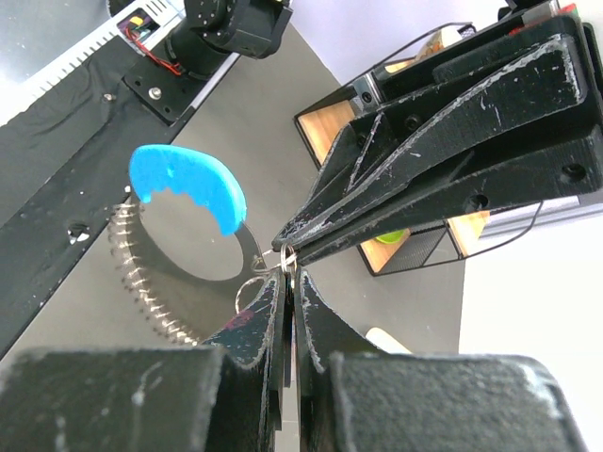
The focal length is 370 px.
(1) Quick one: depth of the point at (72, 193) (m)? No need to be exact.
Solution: 0.34 metres
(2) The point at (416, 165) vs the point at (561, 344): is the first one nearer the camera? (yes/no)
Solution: Yes
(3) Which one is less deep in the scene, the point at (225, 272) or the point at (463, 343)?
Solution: The point at (225, 272)
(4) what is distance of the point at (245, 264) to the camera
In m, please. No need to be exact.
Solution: 0.44 metres
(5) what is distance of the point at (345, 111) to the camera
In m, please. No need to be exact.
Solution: 0.67 metres
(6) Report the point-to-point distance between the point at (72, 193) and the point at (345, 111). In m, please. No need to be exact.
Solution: 0.48 metres
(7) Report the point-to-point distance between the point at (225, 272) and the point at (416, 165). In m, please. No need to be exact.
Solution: 0.34 metres
